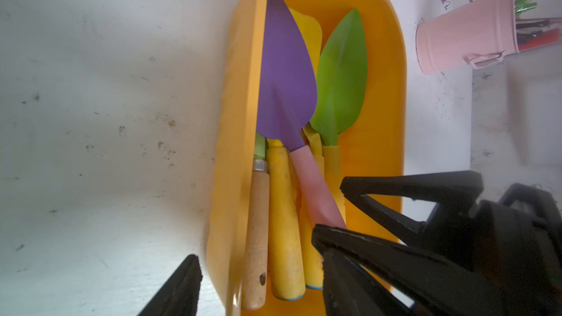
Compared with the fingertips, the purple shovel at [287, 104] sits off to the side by 1.6cm to the right.
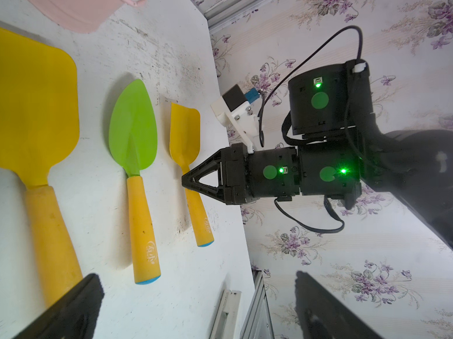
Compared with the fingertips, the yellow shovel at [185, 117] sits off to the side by 2.8cm to the left.
